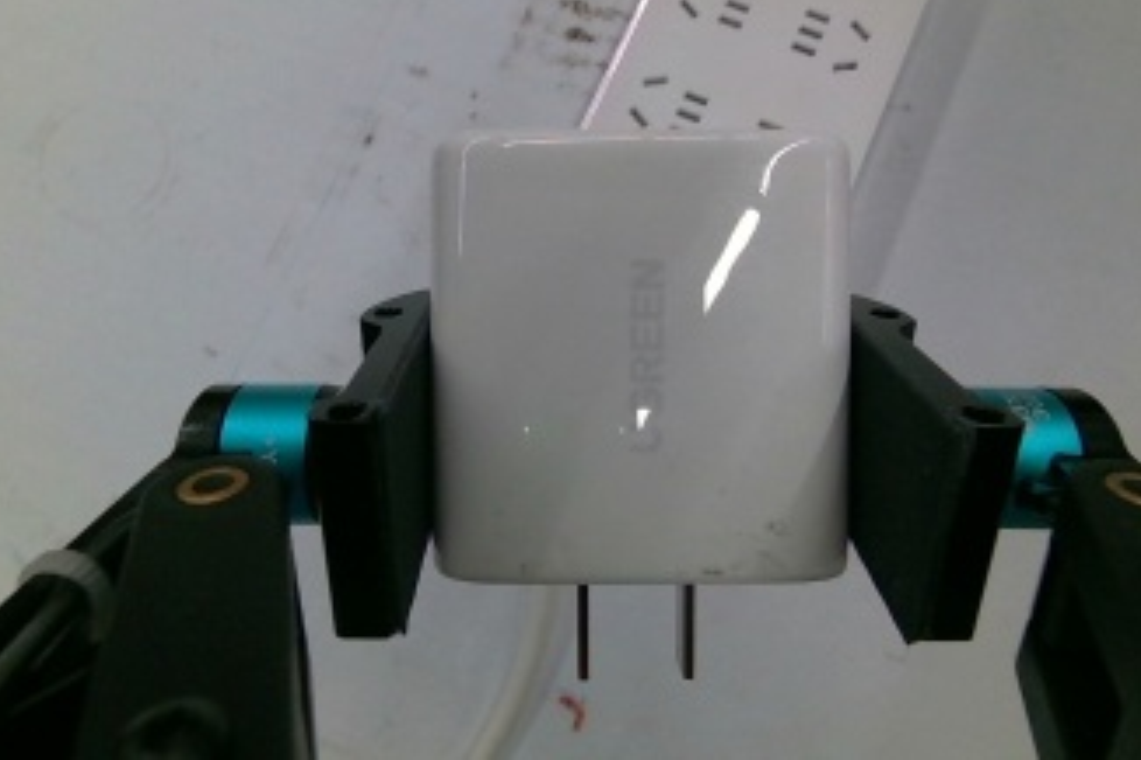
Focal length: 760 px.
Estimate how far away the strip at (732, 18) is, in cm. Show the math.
Actual span ≈ 8.9 cm
Edges: (637, 2), (909, 48)
Span in the image = √((909 − 637)² + (48 − 2)²) = 276 px
Distance from the camera = focal length × actual span / span in the image = 760 × 8.9 / 276 = 24.5 cm
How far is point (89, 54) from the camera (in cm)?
29.2
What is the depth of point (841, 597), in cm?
24.0
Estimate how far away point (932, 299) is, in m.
0.256
